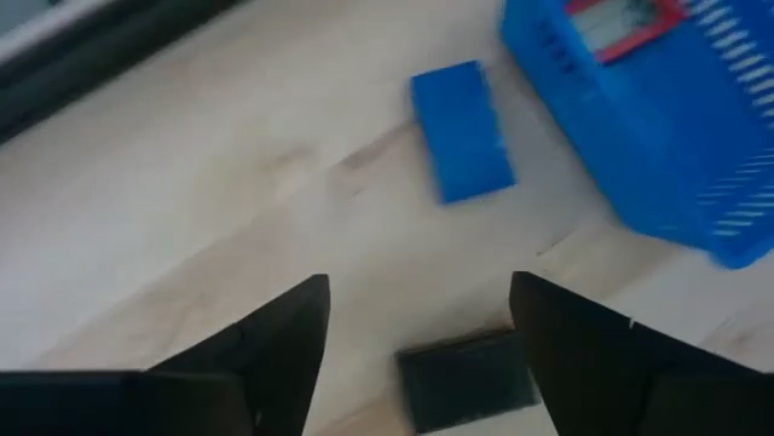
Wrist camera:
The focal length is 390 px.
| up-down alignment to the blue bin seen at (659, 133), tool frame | up 3 centimetres |
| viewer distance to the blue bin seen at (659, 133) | 20 centimetres |
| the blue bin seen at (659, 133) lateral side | right |
